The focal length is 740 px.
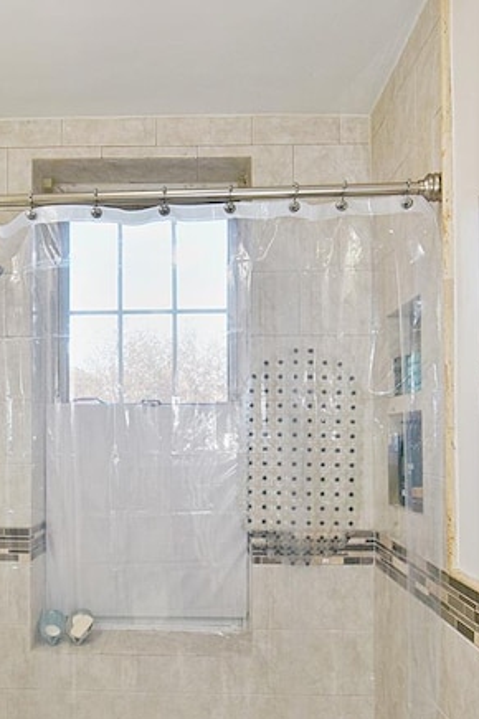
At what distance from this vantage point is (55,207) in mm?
1851

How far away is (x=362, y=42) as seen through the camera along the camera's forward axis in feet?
7.13

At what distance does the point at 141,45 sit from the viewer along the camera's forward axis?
2.14 m

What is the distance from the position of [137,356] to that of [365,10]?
3.56 feet

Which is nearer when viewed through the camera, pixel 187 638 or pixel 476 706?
pixel 476 706

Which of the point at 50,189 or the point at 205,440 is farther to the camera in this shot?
the point at 50,189

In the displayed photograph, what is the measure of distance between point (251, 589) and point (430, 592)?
639mm

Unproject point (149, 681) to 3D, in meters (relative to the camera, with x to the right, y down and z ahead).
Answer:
(-0.27, 0.96, 2.13)

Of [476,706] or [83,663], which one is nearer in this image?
[476,706]

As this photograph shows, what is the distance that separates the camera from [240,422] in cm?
196

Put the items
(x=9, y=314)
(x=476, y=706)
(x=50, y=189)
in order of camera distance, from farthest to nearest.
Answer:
(x=50, y=189), (x=9, y=314), (x=476, y=706)

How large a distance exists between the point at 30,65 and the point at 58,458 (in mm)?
1193

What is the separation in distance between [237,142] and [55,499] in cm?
140

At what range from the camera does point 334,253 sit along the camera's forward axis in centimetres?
194

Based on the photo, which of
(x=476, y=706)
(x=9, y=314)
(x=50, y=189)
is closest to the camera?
(x=476, y=706)

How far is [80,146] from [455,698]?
2.04 meters

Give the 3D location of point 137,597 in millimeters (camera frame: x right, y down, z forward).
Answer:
(-275, 639, 1922)

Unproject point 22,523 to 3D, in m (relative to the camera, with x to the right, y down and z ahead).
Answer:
(-0.57, 0.43, 1.86)

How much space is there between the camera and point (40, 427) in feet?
6.13

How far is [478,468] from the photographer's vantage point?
1594 mm

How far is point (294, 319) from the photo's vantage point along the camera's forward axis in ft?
6.38

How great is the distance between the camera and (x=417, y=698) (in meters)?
1.83

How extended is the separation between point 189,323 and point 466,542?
0.84 meters
